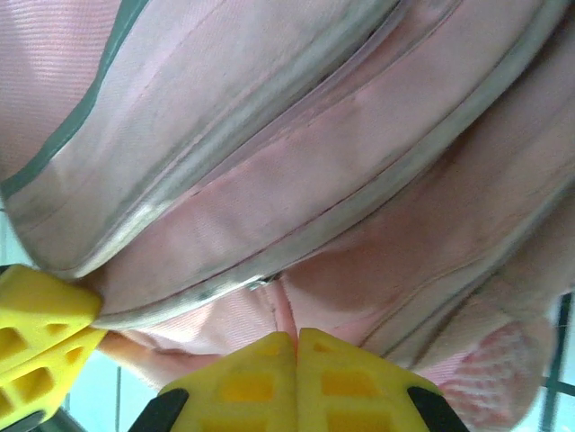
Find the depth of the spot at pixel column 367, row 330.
Approximately 4.9 inches

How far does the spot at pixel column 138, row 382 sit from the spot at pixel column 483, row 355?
Approximately 10.7 inches

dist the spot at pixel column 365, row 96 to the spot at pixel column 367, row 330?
Approximately 3.1 inches

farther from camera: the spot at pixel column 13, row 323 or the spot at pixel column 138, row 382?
The spot at pixel column 138, row 382

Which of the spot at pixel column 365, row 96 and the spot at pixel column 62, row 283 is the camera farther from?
The spot at pixel column 62, row 283

